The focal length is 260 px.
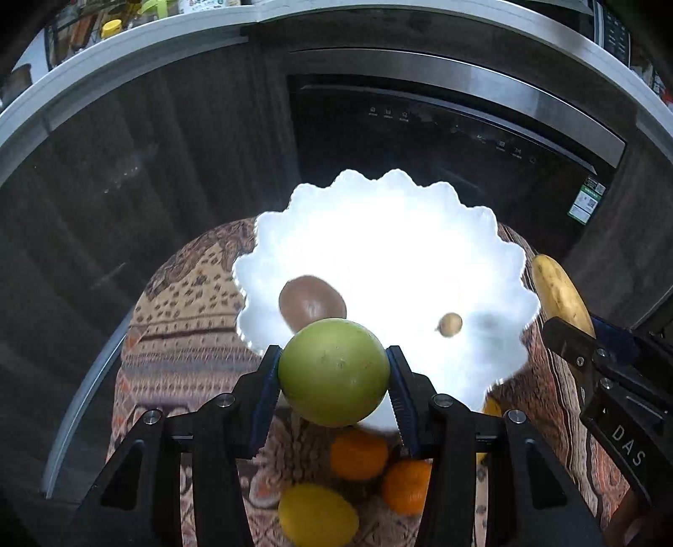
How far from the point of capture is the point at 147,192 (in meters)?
0.29

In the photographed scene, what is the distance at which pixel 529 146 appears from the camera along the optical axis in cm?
25.9

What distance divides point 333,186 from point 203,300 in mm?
207

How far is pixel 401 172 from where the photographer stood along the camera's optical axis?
29.3 centimetres

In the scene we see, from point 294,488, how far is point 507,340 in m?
0.21

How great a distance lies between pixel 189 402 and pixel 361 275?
228 millimetres

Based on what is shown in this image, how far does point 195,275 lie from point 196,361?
0.400ft

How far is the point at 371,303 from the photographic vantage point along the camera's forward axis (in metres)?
0.27

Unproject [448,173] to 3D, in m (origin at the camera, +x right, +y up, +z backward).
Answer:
(0.197, 0.194, -0.384)

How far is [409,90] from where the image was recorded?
0.992 feet

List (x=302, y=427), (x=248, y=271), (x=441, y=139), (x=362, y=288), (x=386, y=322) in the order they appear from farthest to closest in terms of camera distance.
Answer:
(x=441, y=139) → (x=362, y=288) → (x=386, y=322) → (x=248, y=271) → (x=302, y=427)

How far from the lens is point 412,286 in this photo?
27.4 centimetres

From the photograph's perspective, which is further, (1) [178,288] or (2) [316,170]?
(2) [316,170]

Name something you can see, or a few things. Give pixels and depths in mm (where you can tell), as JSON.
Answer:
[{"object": "small tan round fruit", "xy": [450, 324], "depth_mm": 223}, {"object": "round green fruit", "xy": [334, 372], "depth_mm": 88}, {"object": "brown kiwi", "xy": [312, 303], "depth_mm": 215}, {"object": "white scalloped bowl", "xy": [420, 235], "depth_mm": 298}, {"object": "lemon", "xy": [318, 521]}]

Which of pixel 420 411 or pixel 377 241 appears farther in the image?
pixel 377 241

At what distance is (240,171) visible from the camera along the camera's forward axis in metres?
0.45

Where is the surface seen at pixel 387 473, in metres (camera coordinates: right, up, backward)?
(0.041, -0.142, -0.157)

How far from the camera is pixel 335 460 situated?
15.7cm
